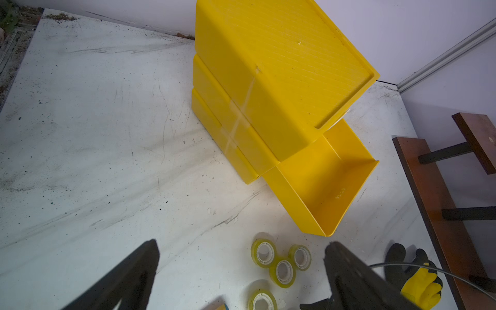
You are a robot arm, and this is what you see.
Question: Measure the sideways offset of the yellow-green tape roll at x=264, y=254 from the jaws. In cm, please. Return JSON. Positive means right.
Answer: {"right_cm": 4.0}

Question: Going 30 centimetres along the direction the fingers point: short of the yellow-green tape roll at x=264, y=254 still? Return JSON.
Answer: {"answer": false}

